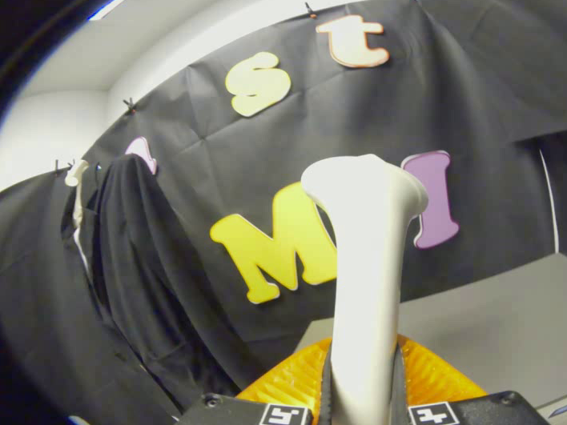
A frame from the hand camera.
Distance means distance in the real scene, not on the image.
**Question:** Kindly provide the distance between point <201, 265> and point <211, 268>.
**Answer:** about 41.0 cm

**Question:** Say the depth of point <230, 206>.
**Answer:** about 74.5 cm

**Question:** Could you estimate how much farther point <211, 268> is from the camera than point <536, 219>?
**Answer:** about 35.0 cm

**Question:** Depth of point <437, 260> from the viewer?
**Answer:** about 58.4 cm

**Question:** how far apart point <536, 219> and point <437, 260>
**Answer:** about 32.9 cm

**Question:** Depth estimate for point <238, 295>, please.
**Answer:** about 76.7 cm

